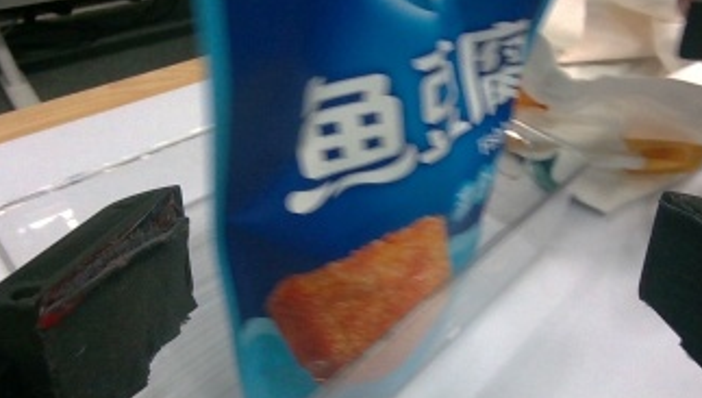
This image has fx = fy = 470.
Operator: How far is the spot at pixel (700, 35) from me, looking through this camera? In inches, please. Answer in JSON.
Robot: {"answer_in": 6.1}
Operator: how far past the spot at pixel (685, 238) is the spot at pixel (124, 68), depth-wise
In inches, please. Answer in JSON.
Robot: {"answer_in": 62.0}
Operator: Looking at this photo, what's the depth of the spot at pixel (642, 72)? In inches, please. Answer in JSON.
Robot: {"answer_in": 18.6}
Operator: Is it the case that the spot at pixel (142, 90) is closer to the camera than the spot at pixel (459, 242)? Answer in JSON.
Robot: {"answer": false}
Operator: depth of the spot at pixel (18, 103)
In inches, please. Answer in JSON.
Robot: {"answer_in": 55.7}
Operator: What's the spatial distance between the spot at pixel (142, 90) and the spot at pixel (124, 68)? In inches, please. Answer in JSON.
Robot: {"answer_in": 53.9}
